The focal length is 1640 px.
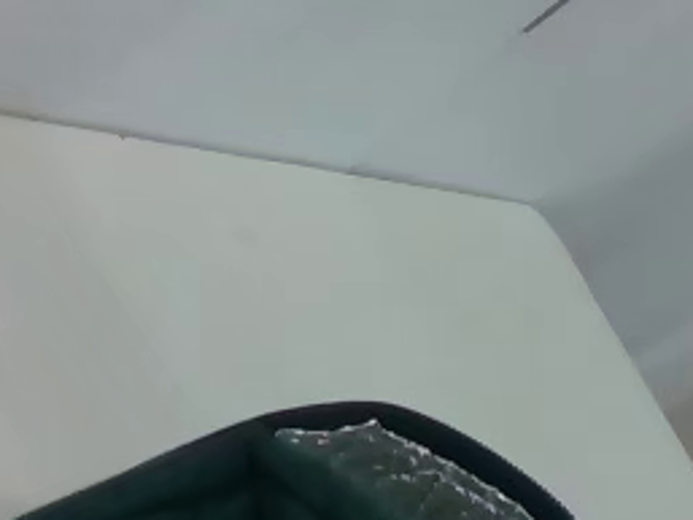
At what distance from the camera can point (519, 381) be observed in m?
0.776

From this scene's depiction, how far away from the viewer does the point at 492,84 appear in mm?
739

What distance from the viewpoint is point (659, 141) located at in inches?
36.42

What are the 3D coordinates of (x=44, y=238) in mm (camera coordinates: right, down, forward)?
(-99, -7, 541)

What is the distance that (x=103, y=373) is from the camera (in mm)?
520

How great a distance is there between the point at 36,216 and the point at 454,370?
24.3 centimetres

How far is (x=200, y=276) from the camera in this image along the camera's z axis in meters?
0.604

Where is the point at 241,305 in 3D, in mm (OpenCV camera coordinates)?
(-39, 17, 614)

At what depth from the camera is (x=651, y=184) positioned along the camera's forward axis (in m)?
0.994

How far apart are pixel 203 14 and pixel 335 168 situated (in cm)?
18.9

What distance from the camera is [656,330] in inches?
53.25

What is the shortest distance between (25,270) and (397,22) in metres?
0.196

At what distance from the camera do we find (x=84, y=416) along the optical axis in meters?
0.499

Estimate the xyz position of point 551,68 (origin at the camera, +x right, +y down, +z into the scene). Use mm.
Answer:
(93, -86, 754)

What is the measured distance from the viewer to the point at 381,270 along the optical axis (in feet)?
2.394
